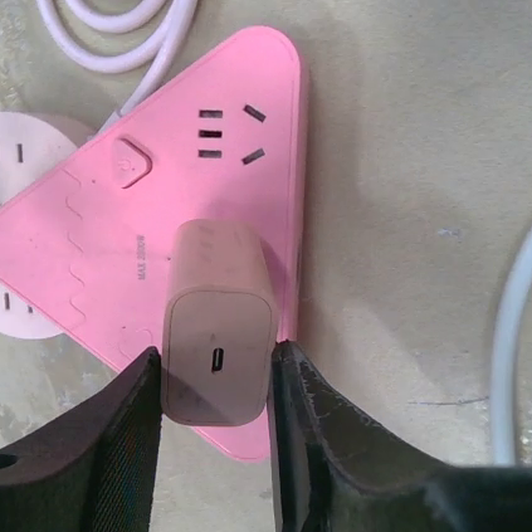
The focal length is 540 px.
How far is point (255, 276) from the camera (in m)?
0.136
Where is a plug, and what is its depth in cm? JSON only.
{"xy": [216, 325], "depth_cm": 12.8}
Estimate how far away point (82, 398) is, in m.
0.289
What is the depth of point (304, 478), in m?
0.095
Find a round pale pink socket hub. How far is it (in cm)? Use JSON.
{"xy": [9, 162], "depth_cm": 23.0}
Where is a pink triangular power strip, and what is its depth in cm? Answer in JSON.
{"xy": [191, 200], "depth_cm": 17.5}
